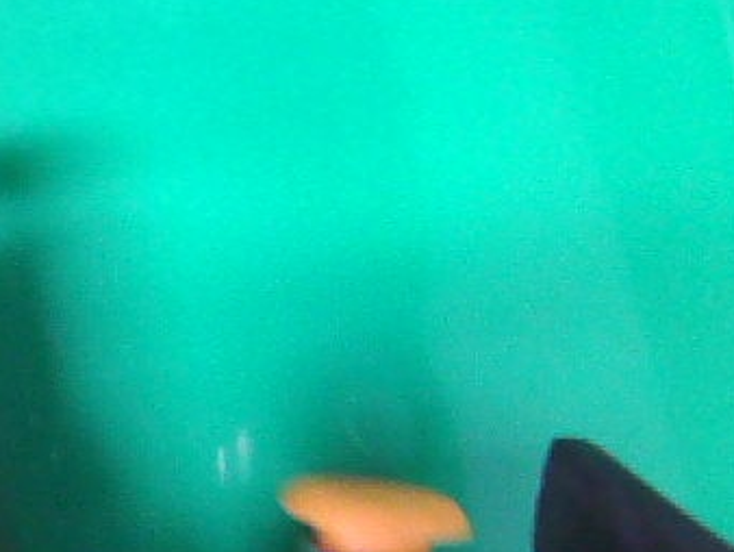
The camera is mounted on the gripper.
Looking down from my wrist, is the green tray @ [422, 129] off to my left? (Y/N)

N

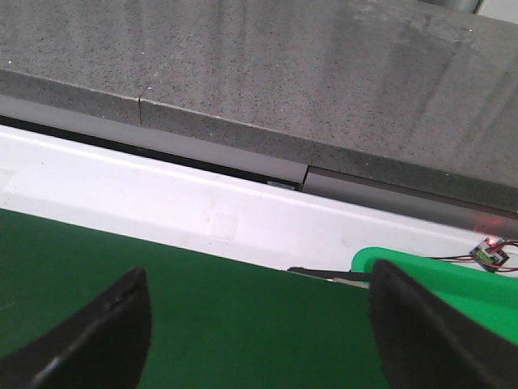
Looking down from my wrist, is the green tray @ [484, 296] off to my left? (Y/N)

N

